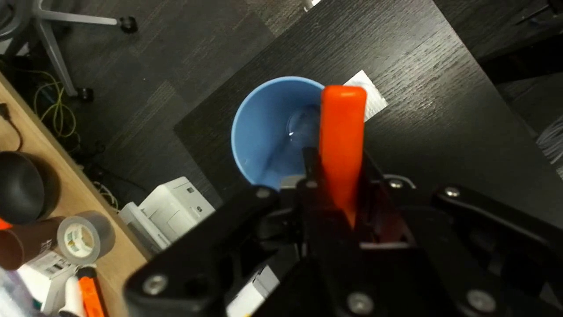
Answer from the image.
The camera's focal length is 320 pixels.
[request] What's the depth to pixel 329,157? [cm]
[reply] 14 cm
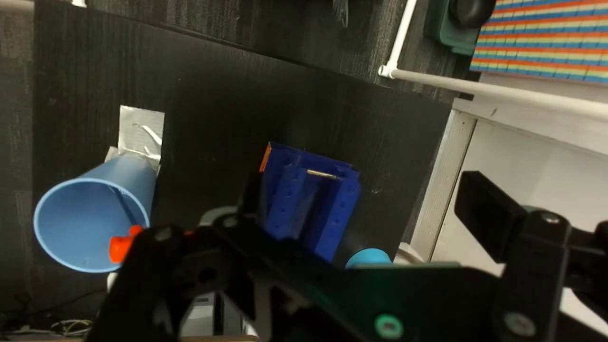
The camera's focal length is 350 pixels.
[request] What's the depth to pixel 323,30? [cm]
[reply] 133 cm
